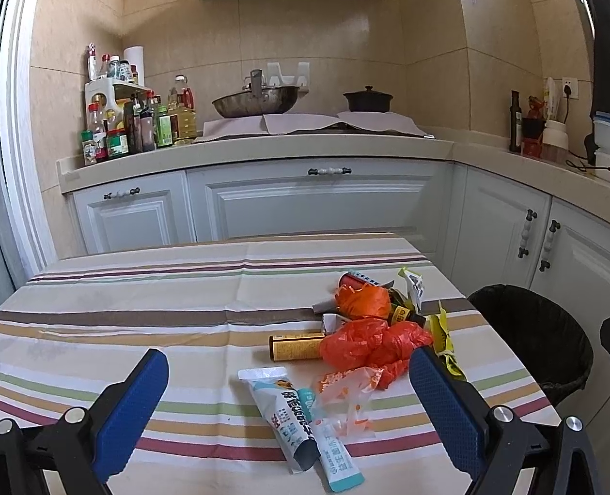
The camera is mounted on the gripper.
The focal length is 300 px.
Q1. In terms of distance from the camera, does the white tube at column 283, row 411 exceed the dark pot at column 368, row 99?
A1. no

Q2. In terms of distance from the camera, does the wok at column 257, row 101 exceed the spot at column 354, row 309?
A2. yes

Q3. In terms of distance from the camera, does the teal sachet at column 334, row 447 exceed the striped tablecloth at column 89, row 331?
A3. no

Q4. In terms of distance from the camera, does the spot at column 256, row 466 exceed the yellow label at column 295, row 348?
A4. no

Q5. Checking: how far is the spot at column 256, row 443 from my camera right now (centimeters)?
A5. 18.0cm

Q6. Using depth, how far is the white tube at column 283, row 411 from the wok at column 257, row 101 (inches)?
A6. 36.4in

